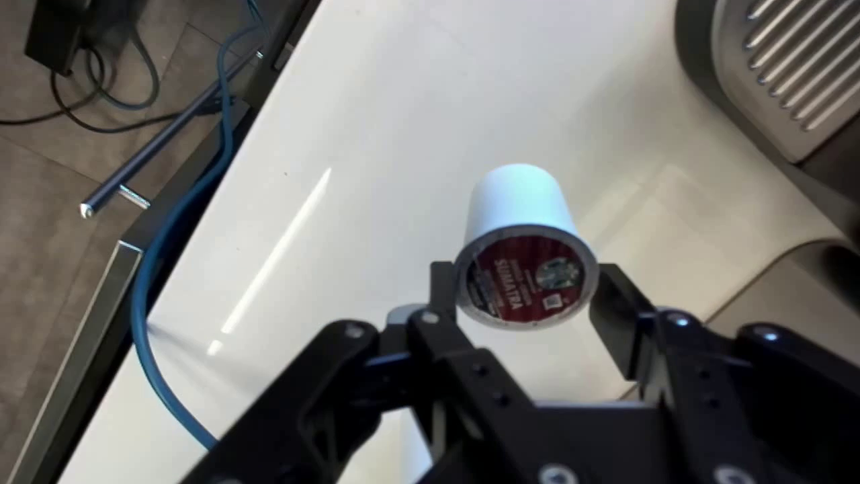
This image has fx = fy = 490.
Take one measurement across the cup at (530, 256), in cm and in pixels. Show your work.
True span: about 5.9 cm
Endpoints: (512, 329), (550, 176)
Apparent span = sqrt((550 - 512)^2 + (329 - 176)^2) = 158 px
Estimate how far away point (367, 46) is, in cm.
26.2
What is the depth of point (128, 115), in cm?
115.3
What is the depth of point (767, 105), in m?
0.257
